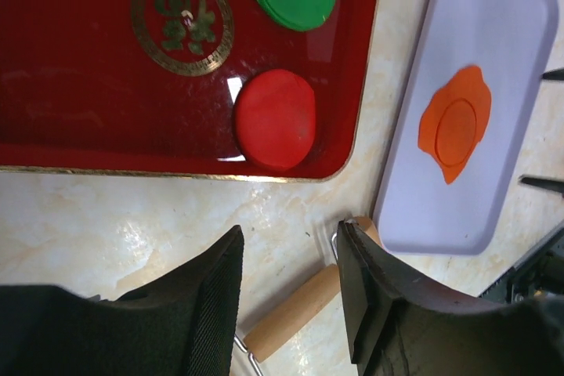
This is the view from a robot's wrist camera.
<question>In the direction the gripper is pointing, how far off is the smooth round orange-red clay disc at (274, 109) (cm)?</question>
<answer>9.3 cm</answer>
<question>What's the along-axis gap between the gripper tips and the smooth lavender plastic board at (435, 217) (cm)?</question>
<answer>12.4 cm</answer>
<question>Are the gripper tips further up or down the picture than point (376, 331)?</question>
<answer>up</answer>
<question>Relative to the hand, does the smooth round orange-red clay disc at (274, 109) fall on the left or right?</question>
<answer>left</answer>
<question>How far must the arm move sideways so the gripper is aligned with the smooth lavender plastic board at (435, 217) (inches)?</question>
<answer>5.8 in to the right</answer>
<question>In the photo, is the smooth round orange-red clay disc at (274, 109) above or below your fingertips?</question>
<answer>above</answer>
